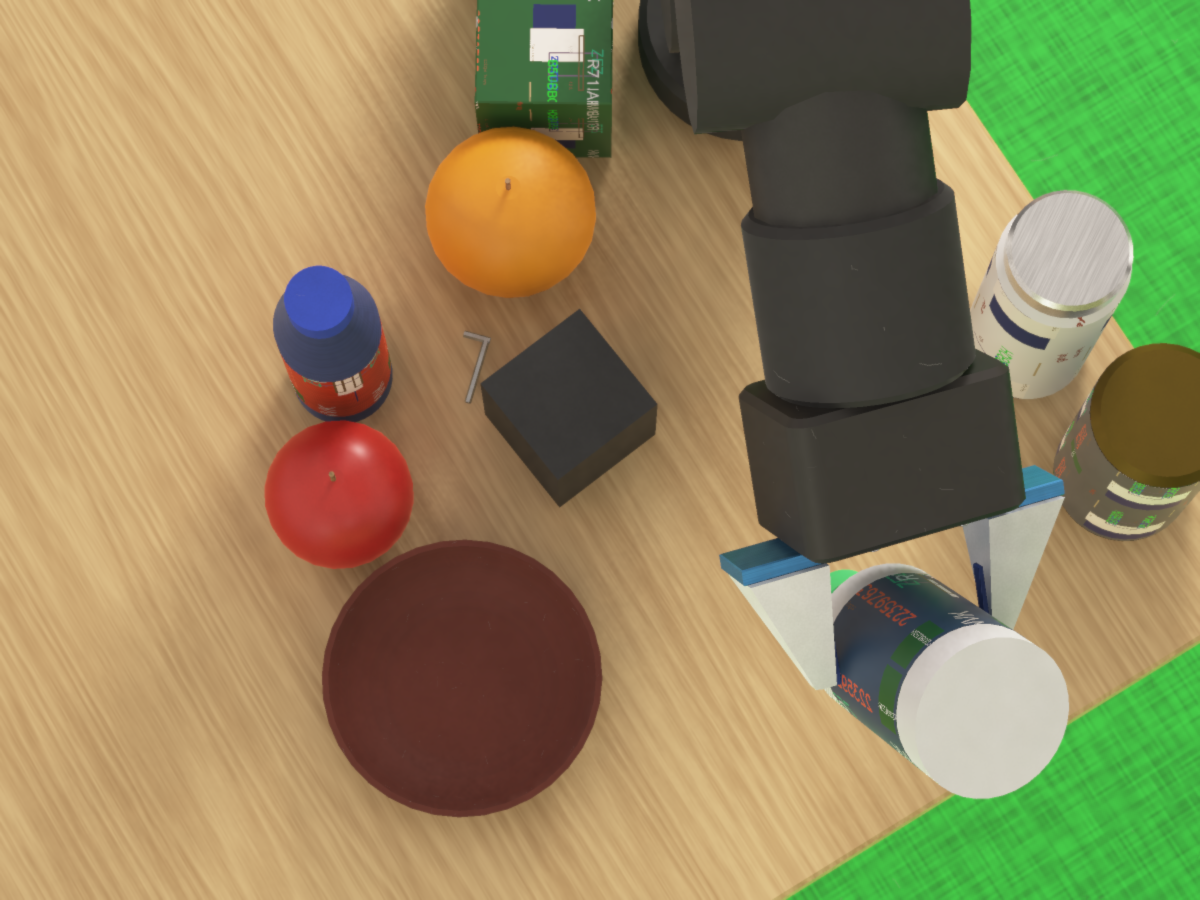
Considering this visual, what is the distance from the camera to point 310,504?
4.579 feet

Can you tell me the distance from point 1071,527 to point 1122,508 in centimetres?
6.8

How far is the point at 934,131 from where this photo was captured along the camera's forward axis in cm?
150.3

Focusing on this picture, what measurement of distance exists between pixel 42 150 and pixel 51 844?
1.119ft

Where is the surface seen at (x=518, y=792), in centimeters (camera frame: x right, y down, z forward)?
(-3.7, 15.7, 140.3)

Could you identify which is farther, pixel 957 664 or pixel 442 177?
pixel 442 177

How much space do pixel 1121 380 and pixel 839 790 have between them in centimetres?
23.7

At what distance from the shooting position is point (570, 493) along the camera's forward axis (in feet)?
4.748

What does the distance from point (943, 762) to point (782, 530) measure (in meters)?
0.098

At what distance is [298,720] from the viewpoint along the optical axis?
1.434 meters

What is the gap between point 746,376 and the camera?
147.3 cm

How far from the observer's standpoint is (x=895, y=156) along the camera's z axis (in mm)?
1004

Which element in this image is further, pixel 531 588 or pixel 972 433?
pixel 531 588

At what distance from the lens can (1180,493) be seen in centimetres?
135.5

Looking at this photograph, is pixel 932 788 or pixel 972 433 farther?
pixel 932 788

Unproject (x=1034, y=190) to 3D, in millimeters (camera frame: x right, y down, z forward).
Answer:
(328, -196, 2300)

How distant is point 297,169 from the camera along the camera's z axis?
1.498 metres
